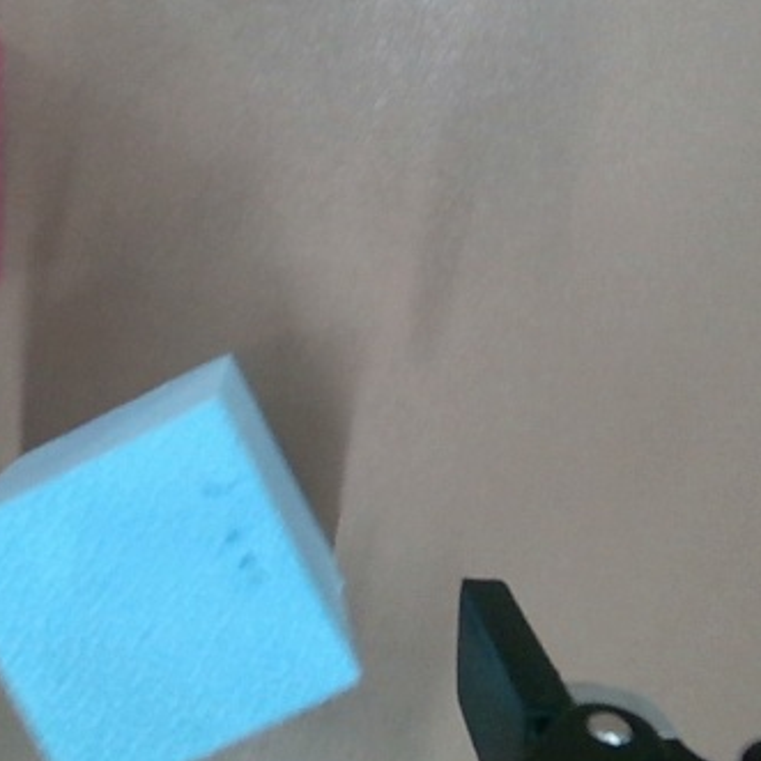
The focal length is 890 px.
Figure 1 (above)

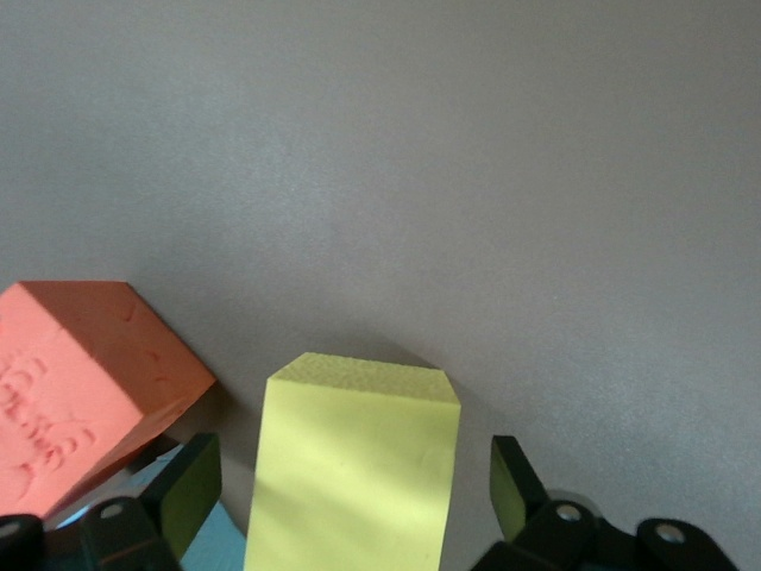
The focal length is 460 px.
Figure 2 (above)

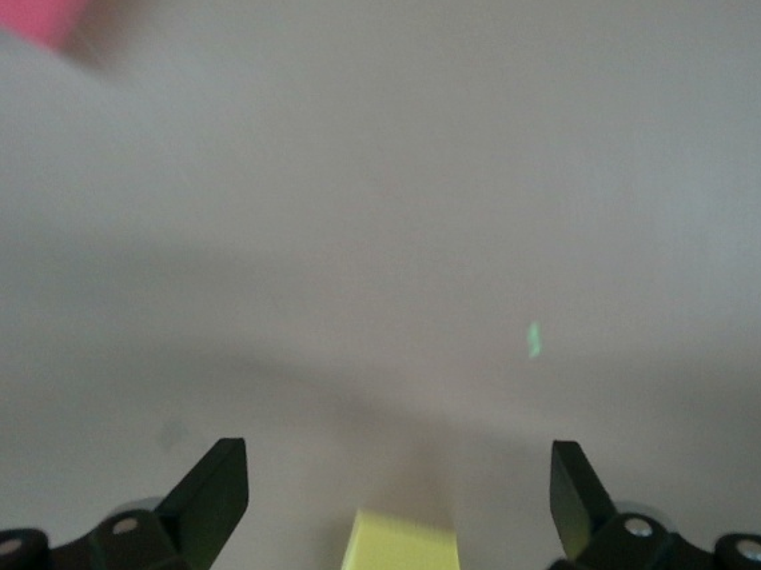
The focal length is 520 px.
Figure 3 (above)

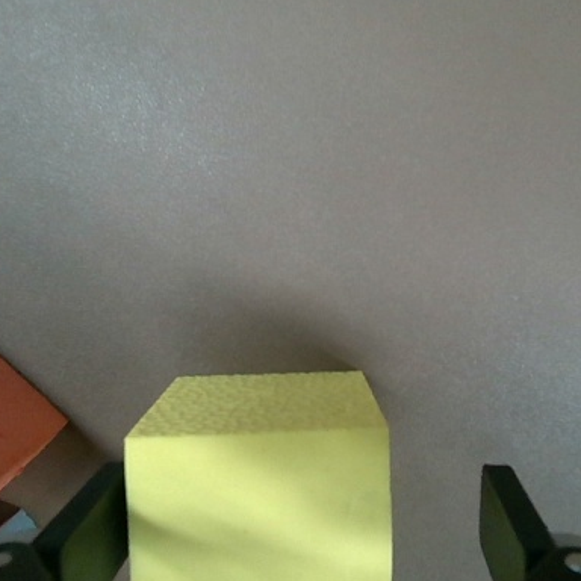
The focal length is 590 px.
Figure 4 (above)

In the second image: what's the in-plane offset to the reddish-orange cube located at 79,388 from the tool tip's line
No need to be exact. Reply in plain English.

Depth aside, aligning with the reddish-orange cube located at 79,388 needs a move of 9cm left and 3cm up.

